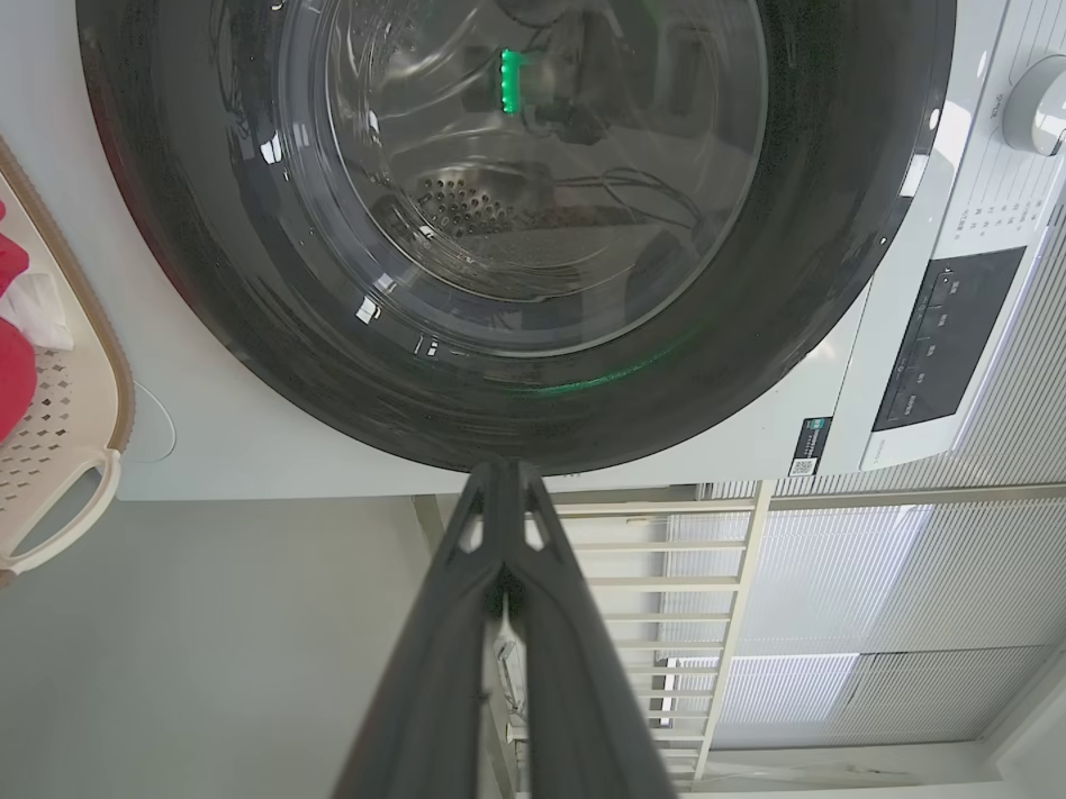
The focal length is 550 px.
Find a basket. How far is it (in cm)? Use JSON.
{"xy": [83, 362], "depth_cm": 41.6}
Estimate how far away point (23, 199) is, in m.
0.350
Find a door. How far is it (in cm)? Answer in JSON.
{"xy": [813, 272], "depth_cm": 34.2}
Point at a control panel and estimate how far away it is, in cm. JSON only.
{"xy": [938, 343], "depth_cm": 42.5}
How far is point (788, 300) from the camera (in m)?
0.355
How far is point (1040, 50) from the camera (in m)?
0.299
